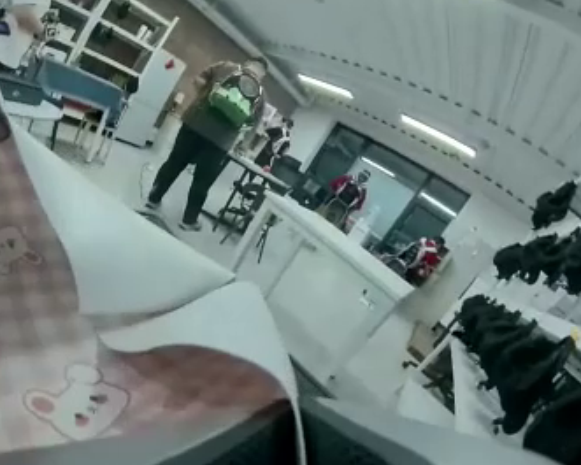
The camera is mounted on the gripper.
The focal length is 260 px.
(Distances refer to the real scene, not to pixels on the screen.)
The distance of the spot at pixel [353, 321] from the spot at pixel [197, 53] is about 4.9m.
Straight-line distance, the spot at pixel [495, 107] to the spot at pixel [529, 193]: 1.8m.
From the lens, the spot at pixel [148, 185] is about 2.7m away.
The range from the camera to the spot at pixel [404, 346] is 2.8m.
Of the spot at pixel [197, 53] and the spot at pixel [353, 321], the lower depth value goes to the spot at pixel [353, 321].
The spot at pixel [148, 185] and the spot at pixel [351, 264] are 2.5m apart.
